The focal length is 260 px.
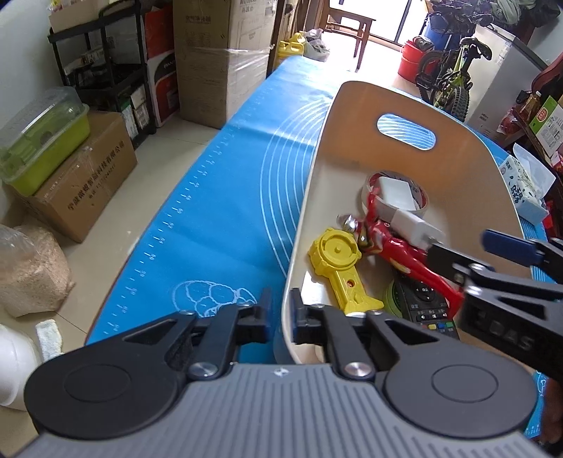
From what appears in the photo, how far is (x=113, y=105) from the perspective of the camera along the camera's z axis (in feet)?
2.291

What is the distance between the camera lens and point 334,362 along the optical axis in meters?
0.063

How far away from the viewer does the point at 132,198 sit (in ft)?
2.582

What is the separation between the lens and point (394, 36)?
86.50 inches

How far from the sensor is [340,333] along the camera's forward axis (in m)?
0.077

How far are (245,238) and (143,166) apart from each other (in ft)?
2.691

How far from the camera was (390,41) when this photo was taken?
2215 mm

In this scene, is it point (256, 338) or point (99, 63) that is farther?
point (99, 63)

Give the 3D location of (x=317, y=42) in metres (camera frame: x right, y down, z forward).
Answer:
(0.230, -1.229, 1.390)

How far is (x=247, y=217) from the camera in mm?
269

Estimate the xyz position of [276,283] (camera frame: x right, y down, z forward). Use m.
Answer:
(-0.005, 0.048, 0.235)

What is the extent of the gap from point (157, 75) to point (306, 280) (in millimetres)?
990

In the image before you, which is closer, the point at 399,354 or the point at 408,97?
the point at 399,354

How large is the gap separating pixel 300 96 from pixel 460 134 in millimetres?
277

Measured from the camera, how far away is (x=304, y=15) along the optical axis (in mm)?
1370

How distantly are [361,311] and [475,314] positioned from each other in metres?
0.129

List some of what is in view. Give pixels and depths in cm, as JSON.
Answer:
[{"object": "remote", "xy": [428, 312], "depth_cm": 18.8}, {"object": "blue mat", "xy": [211, 211], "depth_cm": 26.7}, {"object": "yellow toy", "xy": [336, 262], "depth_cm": 22.5}, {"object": "bin", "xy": [468, 176], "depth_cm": 26.2}]

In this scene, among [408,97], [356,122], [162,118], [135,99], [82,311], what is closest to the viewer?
[408,97]
